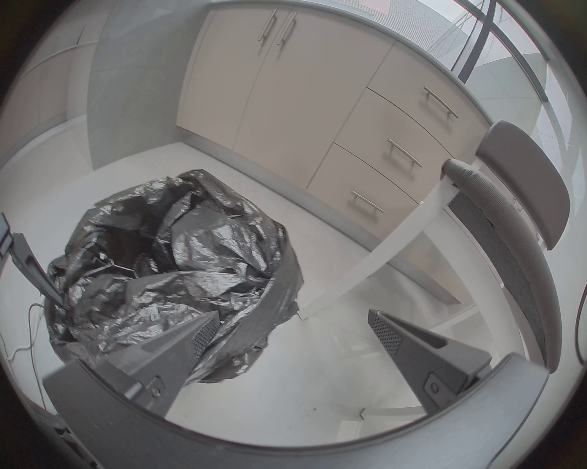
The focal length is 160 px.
- what is distance of the point at (x=438, y=232) to the camera
Spell it out.
- fifteen centimetres
- What is the depth value of the point at (x=340, y=161)? Spell it out.
- fifty-three centimetres
- What's the camera depth reading for the point at (x=274, y=119)? Spell it out.
- fifty-one centimetres
- Not the pixel distance, the real one: how far is the point at (x=196, y=165) from the point at (x=340, y=161)? Spell it out.
- sixty-four centimetres
- Calculate the distance from the point at (x=328, y=246) to the point at (x=345, y=120). Spell it out.
- forty-seven centimetres
